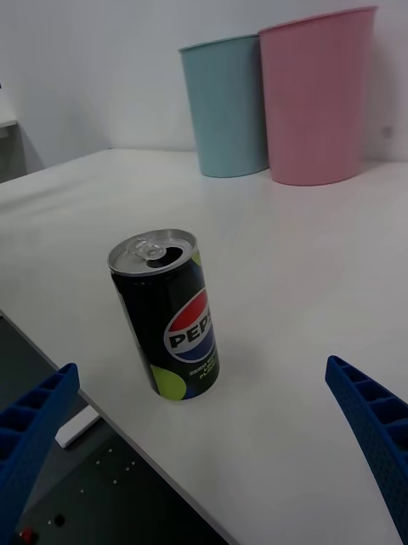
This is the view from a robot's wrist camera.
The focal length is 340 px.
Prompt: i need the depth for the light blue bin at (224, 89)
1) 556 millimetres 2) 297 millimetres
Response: 1

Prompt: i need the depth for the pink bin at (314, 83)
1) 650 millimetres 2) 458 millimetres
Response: 2

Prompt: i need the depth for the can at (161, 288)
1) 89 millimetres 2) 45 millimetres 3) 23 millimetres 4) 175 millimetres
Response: 4

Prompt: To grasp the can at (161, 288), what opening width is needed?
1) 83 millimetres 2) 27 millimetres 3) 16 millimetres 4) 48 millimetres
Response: 4

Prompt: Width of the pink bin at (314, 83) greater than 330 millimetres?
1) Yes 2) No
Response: 2

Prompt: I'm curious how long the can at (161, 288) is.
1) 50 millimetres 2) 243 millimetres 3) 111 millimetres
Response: 3

